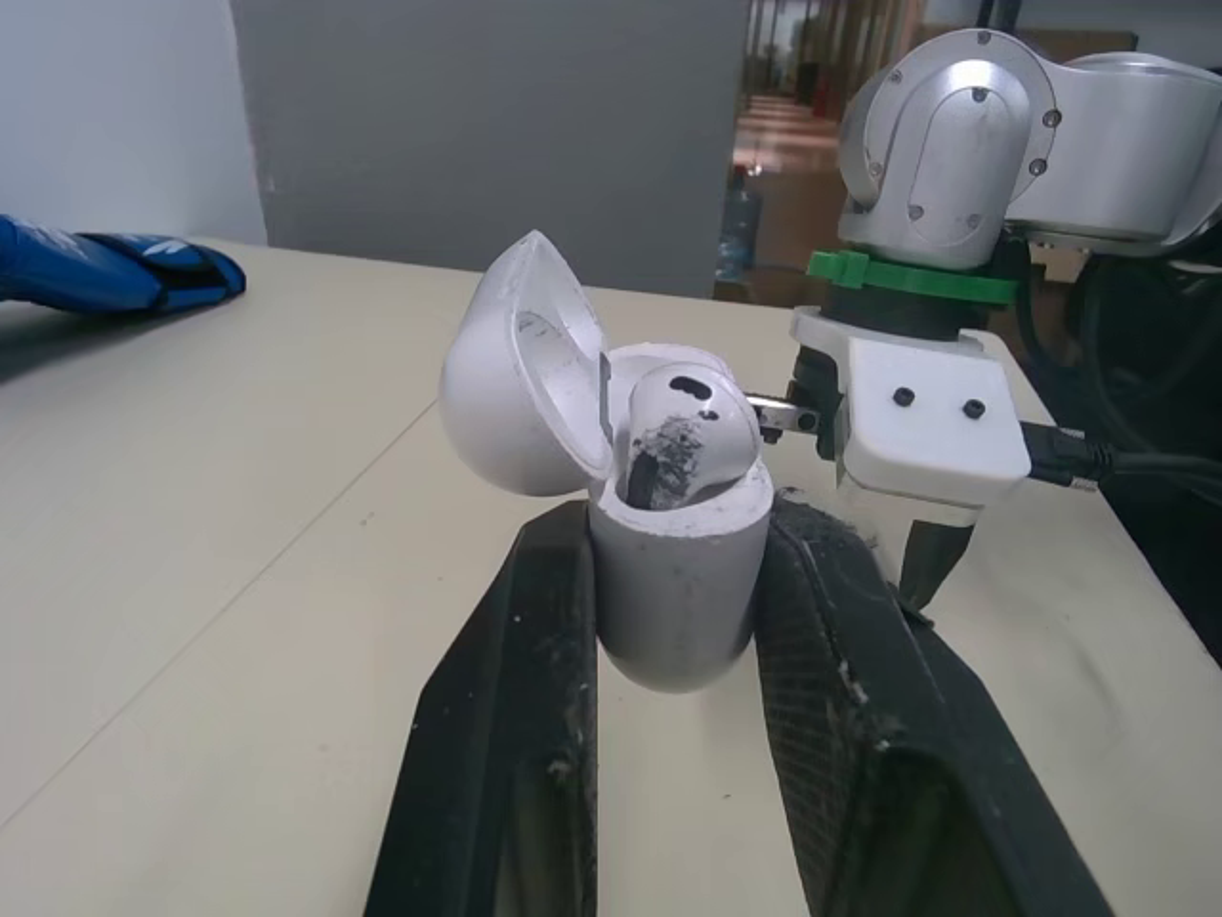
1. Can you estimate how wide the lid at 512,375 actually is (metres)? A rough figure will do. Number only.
0.02
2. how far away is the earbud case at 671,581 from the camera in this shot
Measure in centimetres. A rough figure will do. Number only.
8
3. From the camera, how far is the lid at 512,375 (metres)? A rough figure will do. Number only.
0.08
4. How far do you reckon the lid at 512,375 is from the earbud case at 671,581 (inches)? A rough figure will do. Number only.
1
